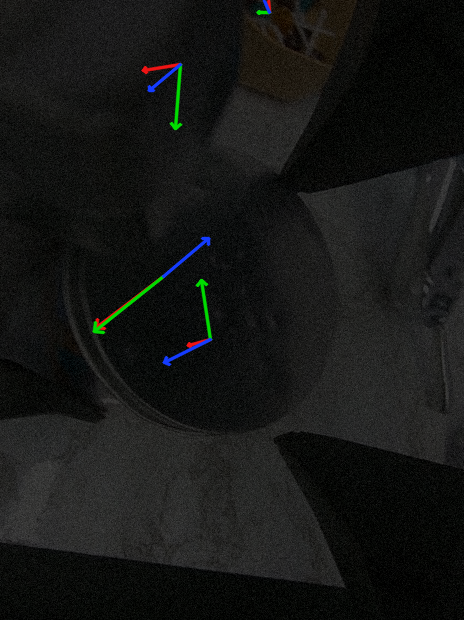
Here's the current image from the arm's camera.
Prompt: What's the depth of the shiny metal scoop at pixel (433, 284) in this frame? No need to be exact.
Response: 29 centimetres

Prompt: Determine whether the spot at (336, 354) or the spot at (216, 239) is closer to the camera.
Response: the spot at (216, 239)

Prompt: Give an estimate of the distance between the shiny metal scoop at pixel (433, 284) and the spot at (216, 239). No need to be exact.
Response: 22 centimetres

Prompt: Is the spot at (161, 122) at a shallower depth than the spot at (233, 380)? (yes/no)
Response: yes

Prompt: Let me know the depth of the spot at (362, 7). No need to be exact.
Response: 8 centimetres

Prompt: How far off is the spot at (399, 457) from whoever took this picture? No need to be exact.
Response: 12 centimetres

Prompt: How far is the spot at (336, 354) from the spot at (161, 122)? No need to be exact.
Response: 25 centimetres

